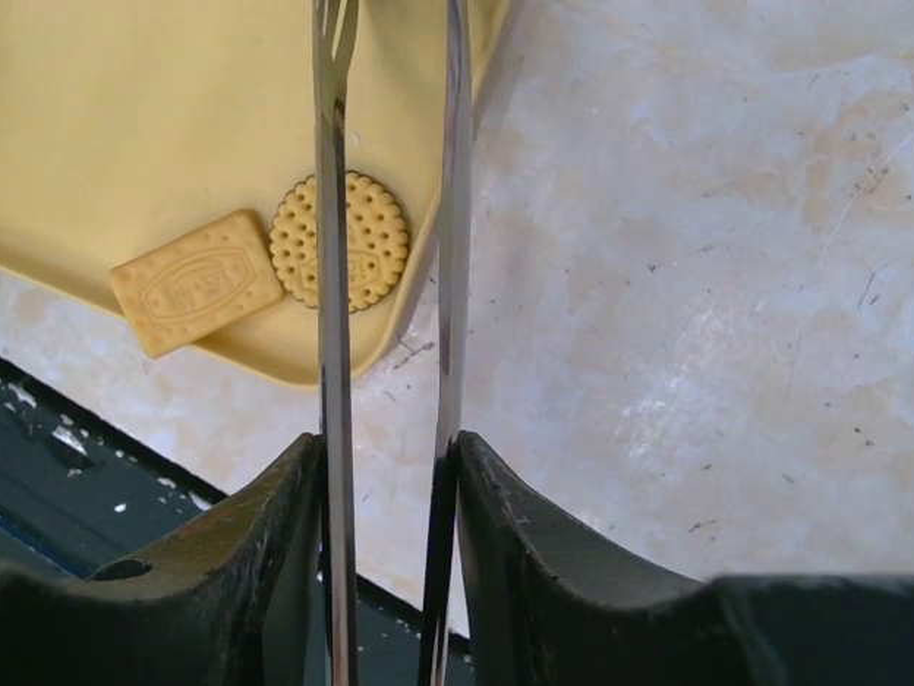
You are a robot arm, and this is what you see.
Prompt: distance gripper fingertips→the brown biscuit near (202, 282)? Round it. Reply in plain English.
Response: Distance from the fingertips to the brown biscuit near (202, 282): 4 inches.

